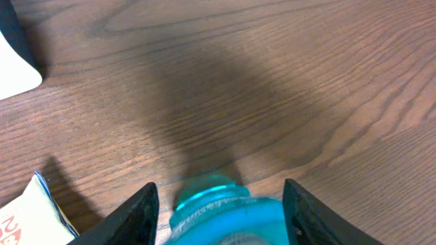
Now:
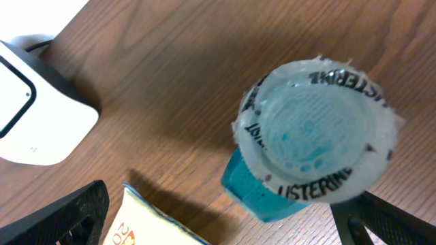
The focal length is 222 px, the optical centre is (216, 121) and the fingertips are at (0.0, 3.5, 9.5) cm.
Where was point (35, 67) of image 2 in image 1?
out of view
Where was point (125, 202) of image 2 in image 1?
[26, 191]
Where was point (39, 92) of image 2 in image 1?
out of view
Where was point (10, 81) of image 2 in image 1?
out of view
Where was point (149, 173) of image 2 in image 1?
[70, 168]
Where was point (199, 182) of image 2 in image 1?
[121, 199]
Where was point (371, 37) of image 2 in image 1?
[316, 138]
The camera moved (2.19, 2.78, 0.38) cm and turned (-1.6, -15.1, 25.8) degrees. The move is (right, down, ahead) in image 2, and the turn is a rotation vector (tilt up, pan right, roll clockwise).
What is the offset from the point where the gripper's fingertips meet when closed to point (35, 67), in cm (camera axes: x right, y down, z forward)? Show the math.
In image 1: out of view, so can't triangulate
Depth by eye: about 22.3 cm
Right of the camera: about -18.4 cm
Down from the camera: about -5.5 cm
Offset = (right, down, depth) - fingertips = (-18.4, -5.5, 22.3) - (0.0, 3.5, 9.5) = (-18.4, -9.0, 12.8) cm
Would closing now pinch that exact spot? no
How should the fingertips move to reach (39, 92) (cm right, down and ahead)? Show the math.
In image 1: out of view, so can't triangulate
Depth by eye: about 20.7 cm
Right of the camera: about -16.7 cm
Down from the camera: about -2.8 cm
Offset = (right, down, depth) - fingertips = (-16.7, -2.8, 20.7) - (0.0, 3.5, 9.5) = (-16.7, -6.3, 11.2) cm
Would closing now pinch that exact spot? no
